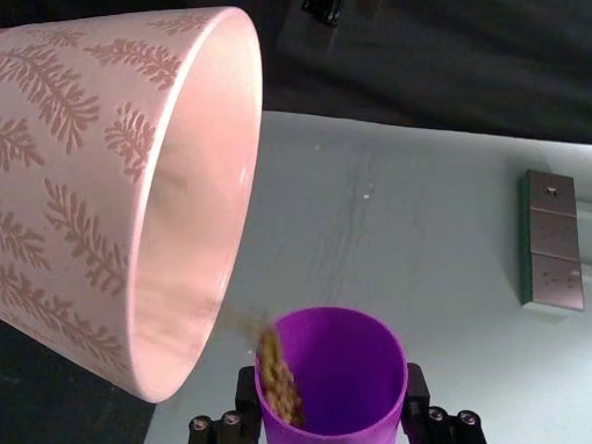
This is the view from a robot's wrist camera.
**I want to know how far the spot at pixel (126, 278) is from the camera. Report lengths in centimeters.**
roughly 10.3 cm

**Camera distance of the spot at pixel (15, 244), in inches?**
roughly 4.4 in

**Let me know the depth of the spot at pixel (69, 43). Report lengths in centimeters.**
roughly 12.0 cm

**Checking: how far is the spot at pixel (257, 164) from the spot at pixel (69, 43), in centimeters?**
roughly 75.6 cm

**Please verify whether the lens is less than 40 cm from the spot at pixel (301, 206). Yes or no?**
no

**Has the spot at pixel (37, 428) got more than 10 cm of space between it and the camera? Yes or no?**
yes

